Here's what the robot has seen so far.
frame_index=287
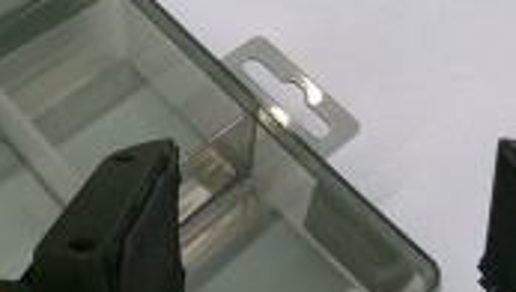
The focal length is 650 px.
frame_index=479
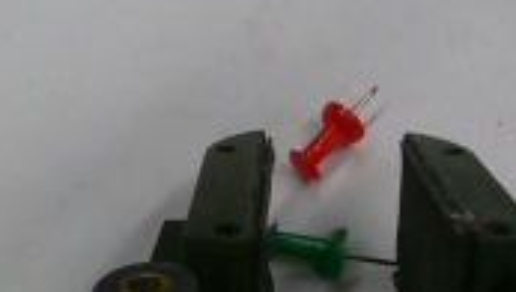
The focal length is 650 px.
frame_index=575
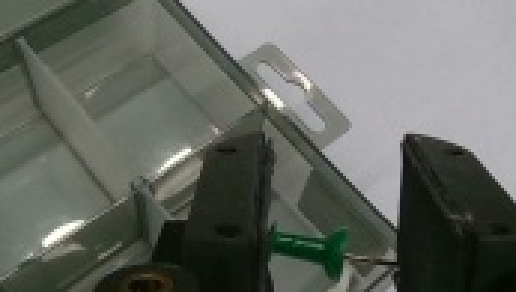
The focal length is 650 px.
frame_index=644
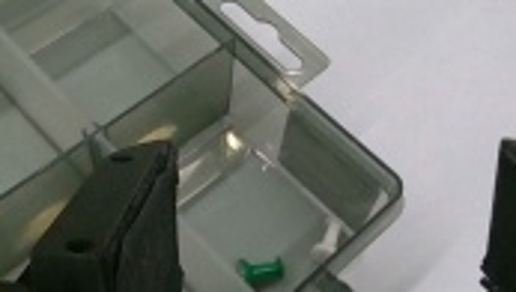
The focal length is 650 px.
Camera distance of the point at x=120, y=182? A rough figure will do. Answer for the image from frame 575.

Somewhere near 0.20m.

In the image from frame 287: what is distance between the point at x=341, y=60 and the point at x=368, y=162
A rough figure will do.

It comes to 0.04m.

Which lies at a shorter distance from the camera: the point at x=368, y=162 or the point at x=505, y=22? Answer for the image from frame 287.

The closer one is the point at x=368, y=162.

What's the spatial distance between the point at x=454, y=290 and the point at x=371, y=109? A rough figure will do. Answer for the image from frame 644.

About 0.07m apart.

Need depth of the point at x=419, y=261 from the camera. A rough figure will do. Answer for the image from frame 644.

Looks like 0.20m.

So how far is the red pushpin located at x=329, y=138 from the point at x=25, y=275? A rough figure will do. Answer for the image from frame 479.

Looks like 0.06m.

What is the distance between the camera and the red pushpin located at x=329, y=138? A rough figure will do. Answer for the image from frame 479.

Close to 0.12m.

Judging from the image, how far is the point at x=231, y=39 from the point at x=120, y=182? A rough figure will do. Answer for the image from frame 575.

Best guess: 0.09m.

